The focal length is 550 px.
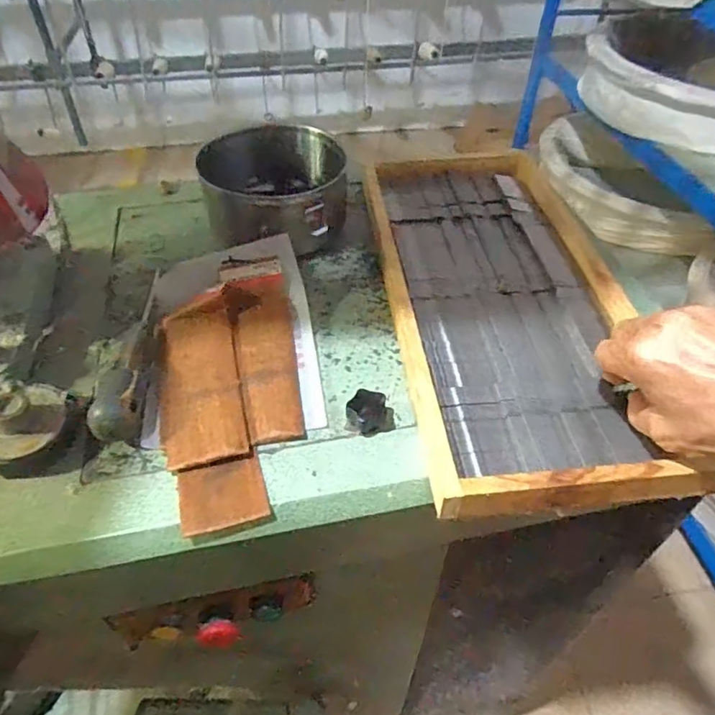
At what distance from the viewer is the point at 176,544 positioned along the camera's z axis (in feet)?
1.18

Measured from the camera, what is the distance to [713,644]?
5.099 ft

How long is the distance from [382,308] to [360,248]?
0.10 m

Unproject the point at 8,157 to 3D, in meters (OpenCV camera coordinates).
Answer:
(-0.245, -0.140, 0.386)

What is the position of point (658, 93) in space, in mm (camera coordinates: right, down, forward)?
(811, -710, 1489)

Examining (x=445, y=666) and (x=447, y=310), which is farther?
(x=445, y=666)

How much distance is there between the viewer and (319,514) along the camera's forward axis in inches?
14.72

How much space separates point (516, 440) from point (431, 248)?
23.1 centimetres

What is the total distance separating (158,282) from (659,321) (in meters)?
0.41

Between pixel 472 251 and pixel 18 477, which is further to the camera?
pixel 472 251

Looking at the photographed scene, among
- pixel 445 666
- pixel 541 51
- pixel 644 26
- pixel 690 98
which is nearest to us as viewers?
pixel 445 666

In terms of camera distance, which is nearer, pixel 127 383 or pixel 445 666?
pixel 127 383

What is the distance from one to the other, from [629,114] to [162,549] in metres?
1.72

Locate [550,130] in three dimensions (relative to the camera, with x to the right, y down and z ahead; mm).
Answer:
(775, -909, 2216)

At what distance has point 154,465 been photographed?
0.39 metres

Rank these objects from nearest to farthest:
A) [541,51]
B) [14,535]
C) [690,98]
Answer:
[14,535], [690,98], [541,51]

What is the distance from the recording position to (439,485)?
1.237 ft

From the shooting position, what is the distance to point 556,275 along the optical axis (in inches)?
20.56

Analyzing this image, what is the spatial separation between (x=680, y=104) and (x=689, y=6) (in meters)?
0.23

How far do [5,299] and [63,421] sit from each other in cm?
12.0

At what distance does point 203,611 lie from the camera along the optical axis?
474 mm

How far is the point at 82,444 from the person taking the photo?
39.7cm

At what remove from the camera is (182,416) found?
0.40 metres
